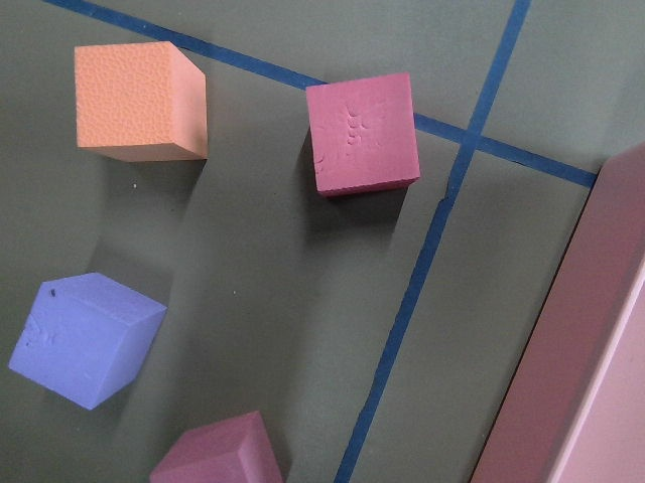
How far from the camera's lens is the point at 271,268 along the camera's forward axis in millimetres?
333

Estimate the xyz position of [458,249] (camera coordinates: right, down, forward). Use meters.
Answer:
(0.093, 0.006, 0.322)

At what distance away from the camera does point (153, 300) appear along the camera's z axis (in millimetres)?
339

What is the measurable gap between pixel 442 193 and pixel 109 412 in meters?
0.291

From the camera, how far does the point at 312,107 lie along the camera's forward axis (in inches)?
10.63

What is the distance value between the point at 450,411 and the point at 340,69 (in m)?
0.251

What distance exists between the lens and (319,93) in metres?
0.269

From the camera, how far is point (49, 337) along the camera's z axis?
0.935ft

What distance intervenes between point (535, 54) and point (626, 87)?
0.209 feet

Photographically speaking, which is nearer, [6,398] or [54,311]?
[54,311]

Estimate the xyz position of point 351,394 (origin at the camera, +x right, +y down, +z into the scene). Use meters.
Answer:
(0.019, 0.110, 0.331)

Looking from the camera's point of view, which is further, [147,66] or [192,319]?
[192,319]

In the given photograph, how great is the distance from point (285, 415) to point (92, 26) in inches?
12.39

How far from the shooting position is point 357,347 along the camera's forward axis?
33.0 centimetres

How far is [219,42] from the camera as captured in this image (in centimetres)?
33.1

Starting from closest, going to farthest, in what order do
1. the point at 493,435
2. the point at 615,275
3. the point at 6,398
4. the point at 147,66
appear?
1. the point at 615,275
2. the point at 147,66
3. the point at 493,435
4. the point at 6,398

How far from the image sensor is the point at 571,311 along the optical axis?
0.273 metres

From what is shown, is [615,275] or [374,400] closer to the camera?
[615,275]

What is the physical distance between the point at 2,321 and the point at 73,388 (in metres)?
0.113

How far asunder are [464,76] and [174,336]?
0.901 ft

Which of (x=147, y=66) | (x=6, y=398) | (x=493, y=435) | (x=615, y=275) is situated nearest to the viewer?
(x=615, y=275)

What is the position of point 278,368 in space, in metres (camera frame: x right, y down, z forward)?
(-0.032, 0.093, 0.335)

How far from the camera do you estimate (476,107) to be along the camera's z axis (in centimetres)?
31.8
